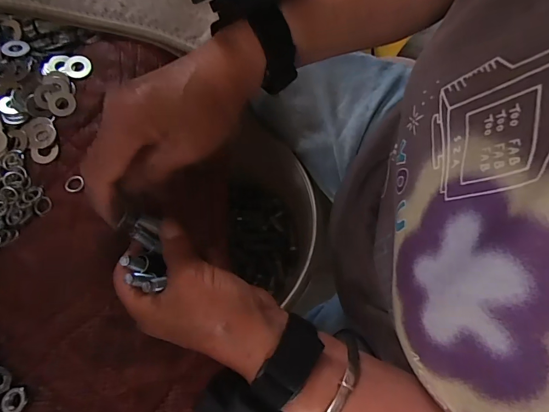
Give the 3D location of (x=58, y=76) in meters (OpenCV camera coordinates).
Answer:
(-0.183, -0.109, 0.313)

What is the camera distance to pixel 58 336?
259 millimetres

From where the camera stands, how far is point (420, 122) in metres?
0.21

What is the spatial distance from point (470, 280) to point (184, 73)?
189 millimetres

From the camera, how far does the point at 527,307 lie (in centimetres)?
15.1

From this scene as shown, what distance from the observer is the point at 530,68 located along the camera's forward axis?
6.33 inches

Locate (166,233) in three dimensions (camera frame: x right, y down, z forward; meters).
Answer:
(-0.078, 0.020, 0.266)

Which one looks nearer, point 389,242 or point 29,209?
point 389,242

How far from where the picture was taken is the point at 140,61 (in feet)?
1.05

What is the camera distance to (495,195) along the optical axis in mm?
169

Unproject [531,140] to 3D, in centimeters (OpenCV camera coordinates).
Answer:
(11.0, -2.8, 15.9)

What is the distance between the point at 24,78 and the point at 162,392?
279 mm

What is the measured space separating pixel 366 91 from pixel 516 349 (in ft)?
0.98

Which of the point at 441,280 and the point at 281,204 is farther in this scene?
the point at 281,204

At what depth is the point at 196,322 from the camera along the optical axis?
223mm

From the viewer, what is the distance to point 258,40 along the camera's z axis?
0.755ft

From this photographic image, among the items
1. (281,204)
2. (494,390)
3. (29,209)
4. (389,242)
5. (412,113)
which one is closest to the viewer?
(494,390)

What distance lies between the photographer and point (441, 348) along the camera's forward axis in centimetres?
17.9

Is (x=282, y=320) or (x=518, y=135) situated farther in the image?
(x=282, y=320)

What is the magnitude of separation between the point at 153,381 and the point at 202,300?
9.9 centimetres

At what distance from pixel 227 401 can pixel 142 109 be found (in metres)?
0.18

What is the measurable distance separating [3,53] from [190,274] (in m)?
0.26

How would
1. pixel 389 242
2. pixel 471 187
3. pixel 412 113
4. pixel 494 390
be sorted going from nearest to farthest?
pixel 494 390, pixel 471 187, pixel 412 113, pixel 389 242
